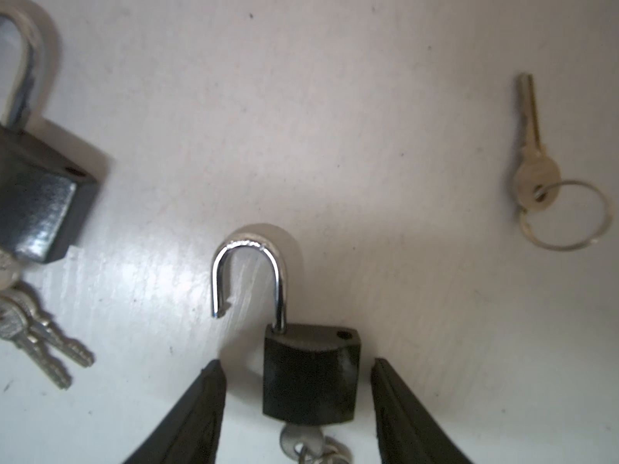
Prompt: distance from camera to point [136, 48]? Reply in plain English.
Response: The distance between the camera and point [136, 48] comes out to 2.9 inches.

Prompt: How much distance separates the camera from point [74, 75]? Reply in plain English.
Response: From the look of it, point [74, 75] is 2.9 inches from the camera.

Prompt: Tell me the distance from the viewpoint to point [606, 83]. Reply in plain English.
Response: Point [606, 83] is at a depth of 3.2 inches.

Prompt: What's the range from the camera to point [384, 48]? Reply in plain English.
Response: The distance between the lens and point [384, 48] is 3.1 inches.

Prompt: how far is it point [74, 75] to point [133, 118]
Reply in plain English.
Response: Taking depth into account, point [74, 75] and point [133, 118] are 0.8 inches apart.

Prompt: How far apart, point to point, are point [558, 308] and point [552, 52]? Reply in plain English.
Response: Straight-line distance, point [558, 308] to point [552, 52]: 3.1 inches.

